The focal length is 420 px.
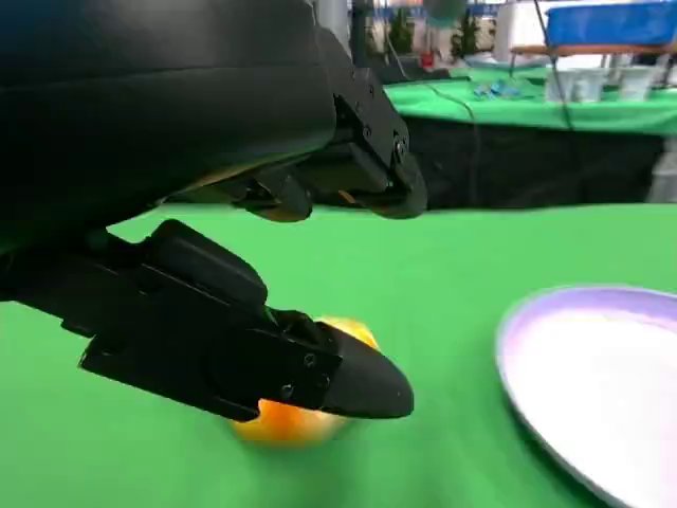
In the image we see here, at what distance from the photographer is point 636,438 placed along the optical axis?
0.743ft

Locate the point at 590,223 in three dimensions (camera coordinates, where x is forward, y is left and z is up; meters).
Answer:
(0.491, -0.292, 0.038)

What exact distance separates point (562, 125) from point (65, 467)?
0.883 meters

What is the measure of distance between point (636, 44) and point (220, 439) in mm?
1005

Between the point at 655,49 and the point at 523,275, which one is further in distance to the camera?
the point at 655,49

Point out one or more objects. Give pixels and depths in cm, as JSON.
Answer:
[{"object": "lilac plate", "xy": [603, 381], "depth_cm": 26.4}]

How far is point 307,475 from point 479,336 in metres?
0.166

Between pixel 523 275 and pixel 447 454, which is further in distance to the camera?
pixel 523 275

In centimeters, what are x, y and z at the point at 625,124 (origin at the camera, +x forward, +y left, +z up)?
(77.6, -53.0, 24.9)

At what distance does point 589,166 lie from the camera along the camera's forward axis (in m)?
0.819

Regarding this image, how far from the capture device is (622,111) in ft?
2.529

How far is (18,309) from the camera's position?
377 millimetres

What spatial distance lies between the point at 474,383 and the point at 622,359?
104 mm

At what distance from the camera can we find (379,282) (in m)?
0.397

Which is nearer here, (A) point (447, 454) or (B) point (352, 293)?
(A) point (447, 454)

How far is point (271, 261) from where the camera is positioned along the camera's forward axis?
44.3 cm

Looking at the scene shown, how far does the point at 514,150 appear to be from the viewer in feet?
2.696

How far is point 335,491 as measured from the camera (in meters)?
0.211
